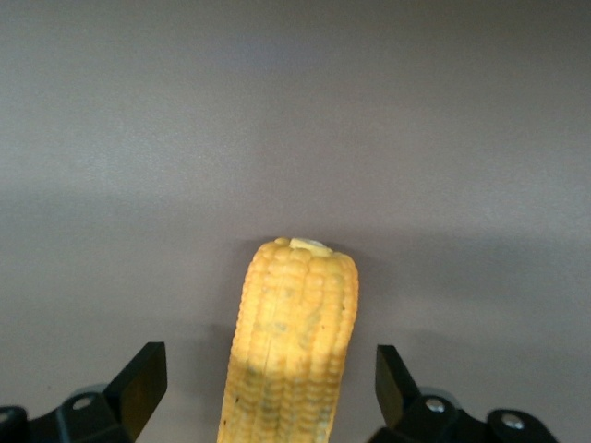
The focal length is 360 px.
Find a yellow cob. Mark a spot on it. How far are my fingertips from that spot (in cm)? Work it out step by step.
Where the fingertips would meet: pixel (274, 352), depth ≈ 16.4 cm
Yellow cob: pixel (298, 305), depth ≈ 13.6 cm
Forward = object depth - fingertip depth = 13.6 - 16.4 = -2.8 cm
Right of the fingertips ≈ 1.1 cm
Down from the fingertips ≈ -2.8 cm
Distance = √(forward² + right² + down²) = √((-2.8)² + 1.1² + (-2.8)²) = 4.1 cm
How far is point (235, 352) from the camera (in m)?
0.150
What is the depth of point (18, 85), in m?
0.184
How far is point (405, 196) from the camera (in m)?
0.179
